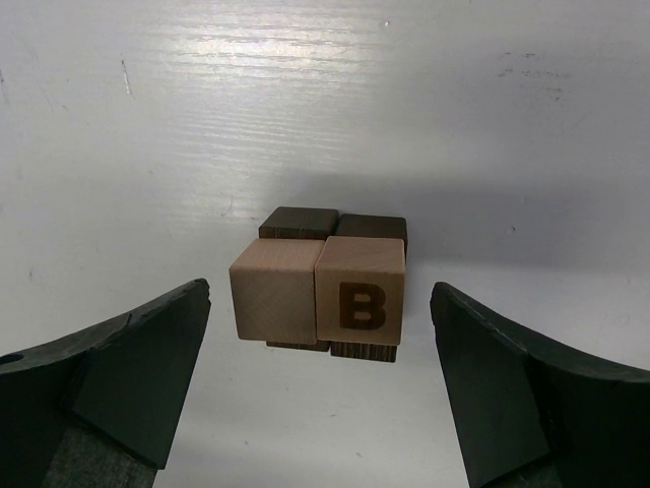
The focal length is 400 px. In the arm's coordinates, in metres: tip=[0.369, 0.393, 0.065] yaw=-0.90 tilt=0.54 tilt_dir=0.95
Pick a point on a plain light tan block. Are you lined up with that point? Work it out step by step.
Plain light tan block: at (271, 275)
Spot straight below the gripper: (318, 291)
Offset right in the picture ≈ -0.014 m
Offset up in the picture ≈ 0.011 m
Picture right, in the arm's axes = (cos(yaw), sin(yaw)) = (cos(-0.90), sin(-0.90)) = (0.622, -0.783)
Picture up, in the arm's axes = (-sin(yaw), cos(yaw)) = (0.783, 0.622)
Move = offset right × picture right + offset up × picture up = -0.014 × (0.622, -0.783) + 0.011 × (0.783, 0.622) = (0.000, 0.018) m
New position = tip + move = (0.369, 0.393) + (0.000, 0.018) = (0.369, 0.411) m
Distance to move = √(0.000² + 0.018²) = 0.018 m
Lined up (within 0.02 m)? 0.018 < 0.02, so yes
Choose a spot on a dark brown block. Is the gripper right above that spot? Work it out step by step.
Dark brown block: at (289, 223)
Spot straight below the gripper: (318, 291)
Offset right in the picture ≈ -0.017 m
Offset up in the picture ≈ 0.019 m
Picture right, in the arm's axes = (cos(yaw), sin(yaw)) = (cos(-0.90), sin(-0.90)) = (0.622, -0.783)
Picture up, in the arm's axes = (-sin(yaw), cos(yaw)) = (0.783, 0.622)
Move = offset right × picture right + offset up × picture up = -0.017 × (0.622, -0.783) + 0.019 × (0.783, 0.622) = (0.004, 0.025) m
New position = tip + move = (0.369, 0.393) + (0.004, 0.025) = (0.373, 0.418) m
Distance to move = √(0.004² + 0.025²) = 0.025 m
Lined up (within 0.02 m)? 0.025 ≥ 0.02, so no
